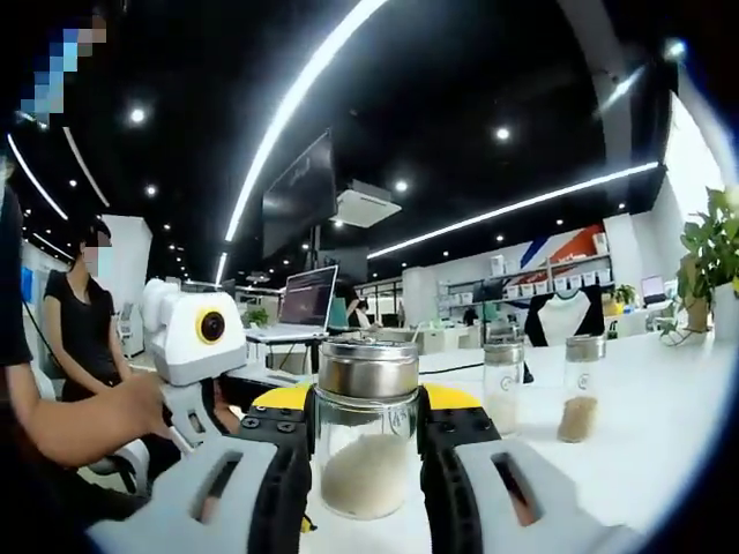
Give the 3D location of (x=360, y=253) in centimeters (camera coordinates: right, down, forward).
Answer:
(-5.7, -21.5, 223.0)

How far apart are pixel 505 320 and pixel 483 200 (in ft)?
7.86

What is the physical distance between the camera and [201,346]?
13.4cm

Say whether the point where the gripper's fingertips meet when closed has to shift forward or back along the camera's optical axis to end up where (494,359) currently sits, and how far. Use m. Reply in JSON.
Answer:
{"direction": "forward", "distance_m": 0.125}

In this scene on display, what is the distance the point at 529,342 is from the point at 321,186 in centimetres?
118.2

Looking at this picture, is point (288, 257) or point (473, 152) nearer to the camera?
point (473, 152)

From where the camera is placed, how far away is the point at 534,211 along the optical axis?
3.89 meters

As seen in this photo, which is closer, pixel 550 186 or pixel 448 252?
pixel 550 186

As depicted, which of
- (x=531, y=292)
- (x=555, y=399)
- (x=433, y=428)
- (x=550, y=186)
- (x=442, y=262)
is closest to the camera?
(x=433, y=428)

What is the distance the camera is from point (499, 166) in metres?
2.86

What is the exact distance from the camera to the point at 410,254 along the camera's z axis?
5.69 meters

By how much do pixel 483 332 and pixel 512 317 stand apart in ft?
3.41

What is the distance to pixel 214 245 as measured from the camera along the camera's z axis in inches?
203.04

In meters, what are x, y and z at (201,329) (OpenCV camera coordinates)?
(-0.111, 0.036, 0.134)

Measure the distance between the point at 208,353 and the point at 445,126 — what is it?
2964 mm

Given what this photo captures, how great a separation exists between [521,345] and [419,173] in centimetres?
342.9

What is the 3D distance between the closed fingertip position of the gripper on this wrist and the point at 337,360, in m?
0.05

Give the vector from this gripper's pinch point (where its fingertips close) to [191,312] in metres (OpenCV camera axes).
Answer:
(-0.128, -0.032, 0.002)

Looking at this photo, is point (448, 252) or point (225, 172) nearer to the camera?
point (225, 172)

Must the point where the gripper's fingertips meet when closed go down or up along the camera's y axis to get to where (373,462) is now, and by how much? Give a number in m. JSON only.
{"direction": "down", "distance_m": 0.023}

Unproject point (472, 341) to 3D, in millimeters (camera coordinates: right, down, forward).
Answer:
(1773, 1080, 3720)

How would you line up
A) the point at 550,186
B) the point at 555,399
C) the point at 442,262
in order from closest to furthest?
the point at 555,399, the point at 550,186, the point at 442,262

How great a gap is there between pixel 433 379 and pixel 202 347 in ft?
1.89

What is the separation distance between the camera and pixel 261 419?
0.222 ft

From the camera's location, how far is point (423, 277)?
5.70 metres

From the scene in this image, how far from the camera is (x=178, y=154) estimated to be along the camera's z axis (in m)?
2.22

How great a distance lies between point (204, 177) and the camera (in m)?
2.83
